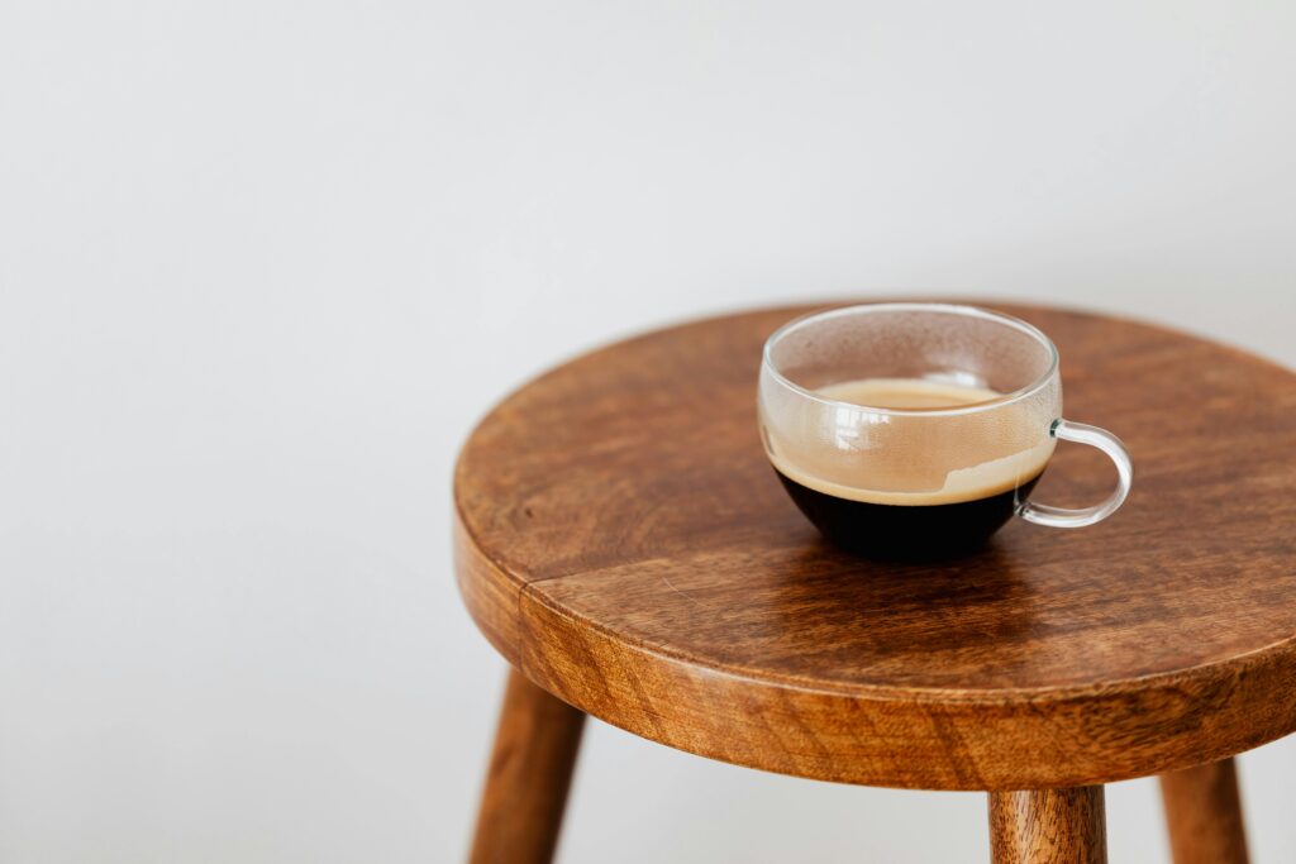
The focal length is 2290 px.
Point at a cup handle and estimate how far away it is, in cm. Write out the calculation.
Pixel: (1086, 511)
Endpoints: (1056, 528), (1113, 434)
Span in the image = √((1113 - 1056)² + (528 - 434)²) = 110 px
Actual span ≈ 3.2 cm
Depth = focal length · actual span / span in the image = 2290 · 3.2 / 110 = 66.6 cm
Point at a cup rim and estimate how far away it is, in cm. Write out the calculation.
Pixel: (914, 309)
Endpoints: (763, 349), (1057, 358)
Span in the image = √((1057 - 763)² + (358 - 349)²) = 294 px
Actual span ≈ 9.1 cm
Depth = focal length · actual span / span in the image = 2290 · 9.1 / 294 = 70.9 cm
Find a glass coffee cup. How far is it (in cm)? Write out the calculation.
Pixel: (919, 425)
Endpoints: (758, 399), (1132, 467)
Span in the image = √((1132 - 758)² + (467 - 399)²) = 380 px
Actual span ≈ 10.9 cm
Depth = focal length · actual span / span in the image = 2290 · 10.9 / 380 = 65.7 cm
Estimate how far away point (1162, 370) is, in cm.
80.9
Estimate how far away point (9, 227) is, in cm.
90.9
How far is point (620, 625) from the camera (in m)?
0.64
